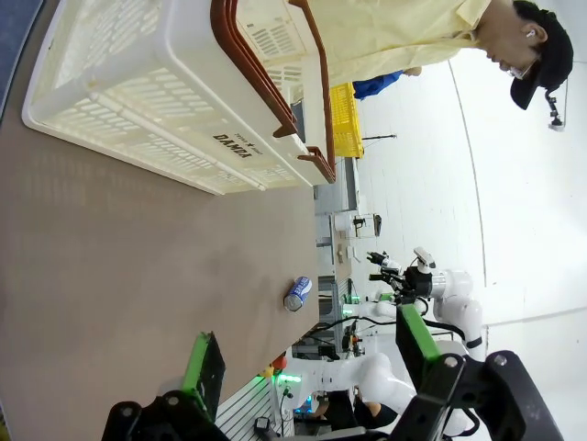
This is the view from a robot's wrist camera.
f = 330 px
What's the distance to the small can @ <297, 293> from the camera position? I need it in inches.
35.9 inches
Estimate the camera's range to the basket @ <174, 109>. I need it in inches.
9.6 inches
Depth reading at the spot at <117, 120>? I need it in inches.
9.8 inches
